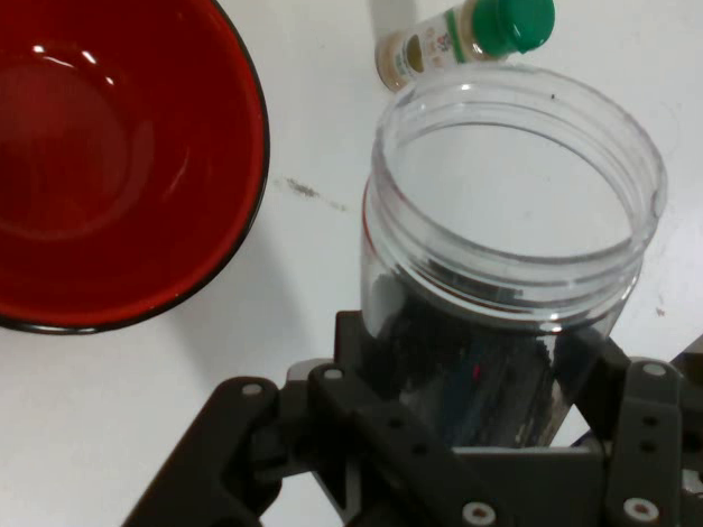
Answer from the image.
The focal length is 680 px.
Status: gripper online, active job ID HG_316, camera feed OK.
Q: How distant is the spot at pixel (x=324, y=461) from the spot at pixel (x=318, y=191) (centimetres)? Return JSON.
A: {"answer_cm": 25.7}
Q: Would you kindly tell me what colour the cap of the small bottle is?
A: Green
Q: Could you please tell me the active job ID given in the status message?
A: HG_316
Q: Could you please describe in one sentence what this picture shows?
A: A black robotic gripper is around a clear, open plastic jar above a white surface, with a red bowl to the left and a small green-capped bottle near the top.
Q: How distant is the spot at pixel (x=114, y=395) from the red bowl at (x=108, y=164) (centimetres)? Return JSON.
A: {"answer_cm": 10.6}
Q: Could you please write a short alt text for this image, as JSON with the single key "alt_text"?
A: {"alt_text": "Black gripper at a clear open jar on a white surface, beside a bowl and a small capped bottle"}
